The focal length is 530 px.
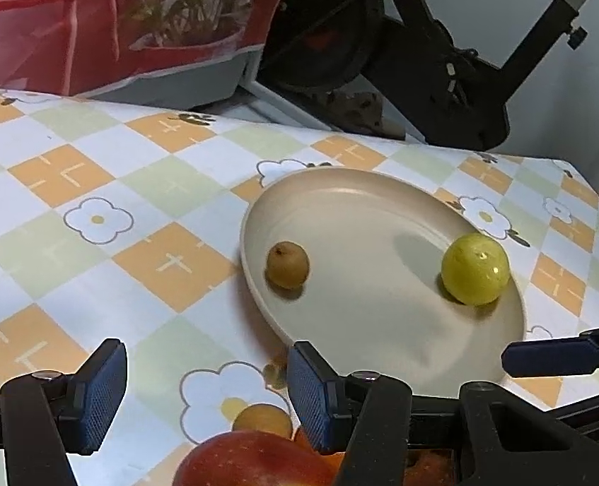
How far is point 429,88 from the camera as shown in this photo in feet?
4.08

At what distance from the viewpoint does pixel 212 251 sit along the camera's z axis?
32.8cm

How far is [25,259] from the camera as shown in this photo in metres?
0.28

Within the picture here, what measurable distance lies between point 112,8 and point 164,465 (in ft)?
2.83

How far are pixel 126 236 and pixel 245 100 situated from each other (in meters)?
1.19

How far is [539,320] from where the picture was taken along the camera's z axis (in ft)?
1.24

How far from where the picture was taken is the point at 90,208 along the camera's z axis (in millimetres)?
321

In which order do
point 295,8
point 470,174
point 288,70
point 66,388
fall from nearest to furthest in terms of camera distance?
point 66,388
point 470,174
point 295,8
point 288,70

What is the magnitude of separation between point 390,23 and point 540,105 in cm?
49.8

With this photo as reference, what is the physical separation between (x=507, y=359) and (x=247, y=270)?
15.0 cm

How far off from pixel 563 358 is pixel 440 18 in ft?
4.49

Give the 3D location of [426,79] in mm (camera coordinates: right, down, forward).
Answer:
(322, -396, 1239)

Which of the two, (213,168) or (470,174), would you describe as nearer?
(213,168)

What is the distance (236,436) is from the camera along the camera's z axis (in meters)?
0.19

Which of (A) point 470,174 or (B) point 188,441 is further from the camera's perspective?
(A) point 470,174

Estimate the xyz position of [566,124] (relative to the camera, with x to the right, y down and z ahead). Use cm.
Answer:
(76.7, -31.9, 133.4)

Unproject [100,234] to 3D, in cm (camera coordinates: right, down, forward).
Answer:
(-12.2, -0.5, 30.9)

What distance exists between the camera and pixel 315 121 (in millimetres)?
1341

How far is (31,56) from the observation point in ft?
2.50

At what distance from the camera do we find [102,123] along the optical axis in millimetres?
394

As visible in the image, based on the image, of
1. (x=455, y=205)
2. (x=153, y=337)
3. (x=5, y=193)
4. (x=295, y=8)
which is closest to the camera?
(x=153, y=337)
